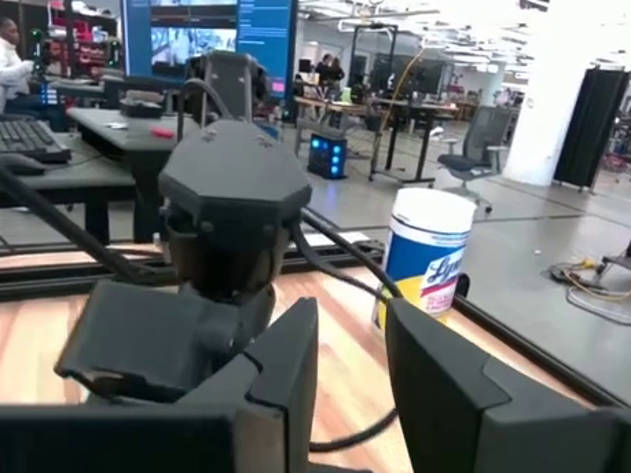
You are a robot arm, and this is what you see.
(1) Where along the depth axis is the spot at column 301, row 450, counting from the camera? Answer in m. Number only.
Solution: 0.08
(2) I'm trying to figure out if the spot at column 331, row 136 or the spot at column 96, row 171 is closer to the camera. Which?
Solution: spot at column 96, row 171
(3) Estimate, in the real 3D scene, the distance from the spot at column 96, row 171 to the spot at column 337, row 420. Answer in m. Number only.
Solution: 0.89
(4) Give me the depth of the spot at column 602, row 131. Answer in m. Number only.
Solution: 5.73
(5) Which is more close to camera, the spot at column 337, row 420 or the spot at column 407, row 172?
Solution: spot at column 337, row 420
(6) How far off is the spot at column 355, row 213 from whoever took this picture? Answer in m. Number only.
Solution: 4.42
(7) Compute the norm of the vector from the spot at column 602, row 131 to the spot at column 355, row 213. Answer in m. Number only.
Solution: 3.71
